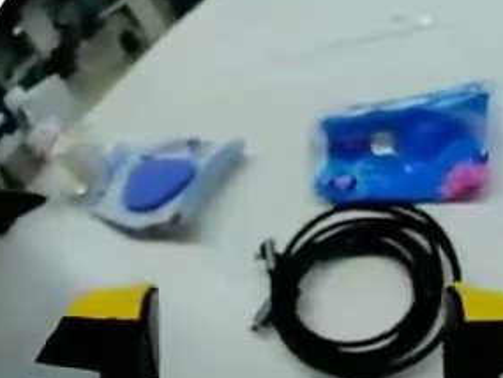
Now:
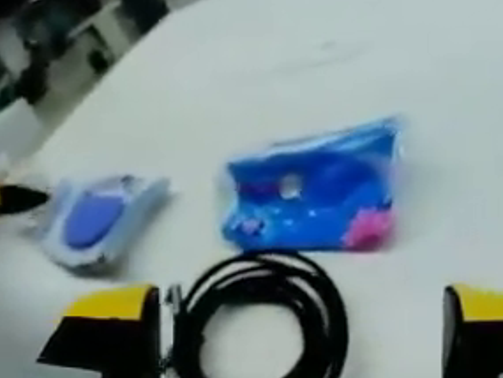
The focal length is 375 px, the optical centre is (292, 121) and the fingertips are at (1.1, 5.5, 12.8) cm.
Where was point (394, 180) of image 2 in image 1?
[489, 136]
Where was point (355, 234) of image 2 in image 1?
[453, 185]
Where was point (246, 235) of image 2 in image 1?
[338, 191]
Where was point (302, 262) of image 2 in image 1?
[411, 211]
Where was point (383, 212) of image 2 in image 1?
[480, 166]
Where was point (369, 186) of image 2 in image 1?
[464, 142]
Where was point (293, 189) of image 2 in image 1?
[386, 146]
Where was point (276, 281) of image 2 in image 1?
[380, 232]
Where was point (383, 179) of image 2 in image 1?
[478, 135]
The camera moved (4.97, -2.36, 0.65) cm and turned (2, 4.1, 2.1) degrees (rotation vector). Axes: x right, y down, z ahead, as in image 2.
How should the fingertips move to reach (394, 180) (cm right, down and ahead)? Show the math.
Match in image 1: (489, 136)
Lens distortion: too large to triangulate
Depth ≈ 22.6 cm
Right of the camera ≈ 6.3 cm
Down from the camera ≈ 3.7 cm
From the fingertips = (right, down, depth) - fingertips = (6.3, 3.7, 22.6) - (1.1, 5.5, 12.8) = (5.2, -1.8, 9.8) cm
Is that point where the fingertips would close? no
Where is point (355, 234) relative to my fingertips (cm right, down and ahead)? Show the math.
Match in image 1: (453, 185)
Lens distortion: too large to triangulate
Depth ≈ 22.0 cm
Right of the camera ≈ 3.8 cm
Down from the camera ≈ 6.9 cm
From the fingertips = (right, down, depth) - fingertips = (3.8, 6.9, 22.0) - (1.1, 5.5, 12.8) = (2.7, 1.4, 9.2) cm
Is that point where the fingertips would close? no
